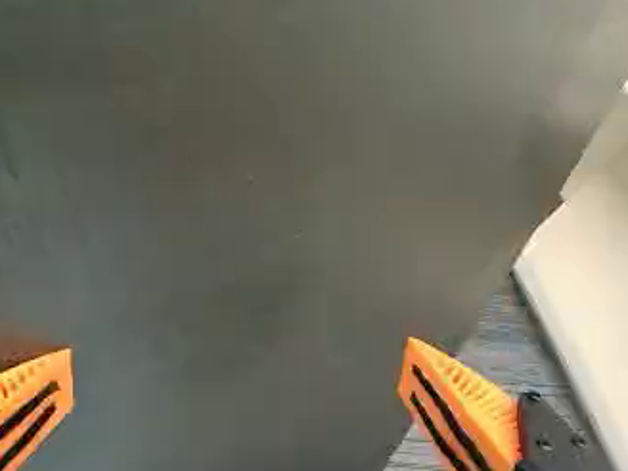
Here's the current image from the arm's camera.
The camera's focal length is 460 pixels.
- Are the camera and pixel [491, 403] separated by more than 0.09 meters?
= Yes.
- In this picture, how far from the camera is pixel [617, 142]? (Unit: meters) Round it. Number only.
= 1.4
- Tell me: pixel [496, 316] or pixel [8, 418], which is nearer the camera?
= pixel [8, 418]
- Camera distance of pixel [604, 265]? (Unit: meters) Round it. Number only.
= 1.3
- What distance separates pixel [487, 351] from the camera? (Unit: meters) Round it. Number only.
= 1.3
- Work out how far pixel [487, 351] is from pixel [604, 265]. (Unit: meters) Round it. Number only.
= 0.3
